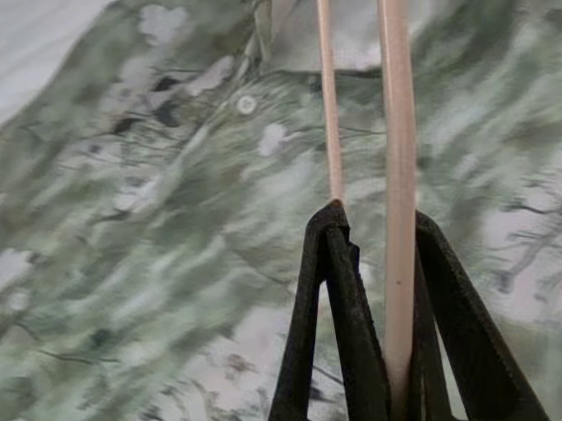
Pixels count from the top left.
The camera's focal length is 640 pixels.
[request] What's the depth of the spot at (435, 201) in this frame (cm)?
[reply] 32.5 cm
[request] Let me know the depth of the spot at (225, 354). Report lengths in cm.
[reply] 33.2 cm
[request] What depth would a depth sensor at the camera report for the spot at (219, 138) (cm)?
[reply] 43.6 cm
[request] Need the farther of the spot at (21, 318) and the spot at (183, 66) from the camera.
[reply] The spot at (183, 66)
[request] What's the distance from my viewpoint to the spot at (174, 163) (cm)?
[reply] 44.6 cm
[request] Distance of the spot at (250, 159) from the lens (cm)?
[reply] 41.3 cm
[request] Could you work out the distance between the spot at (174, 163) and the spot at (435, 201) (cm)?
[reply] 19.7 cm
